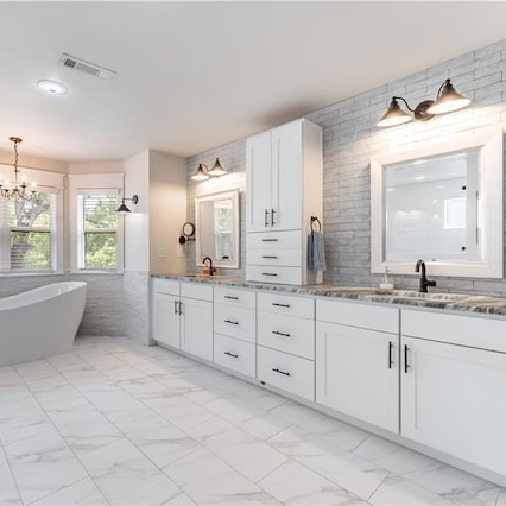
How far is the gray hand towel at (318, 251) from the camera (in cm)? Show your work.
Endpoints: (317, 230), (317, 272)
Real size ≈ 35.8 cm
Apparent size = 272 - 230 = 42 px
Focal length ≈ 360 px
Distance from the camera = focal length * real size / apparent size = 360 * 35.8 / 42 = 306.9 cm
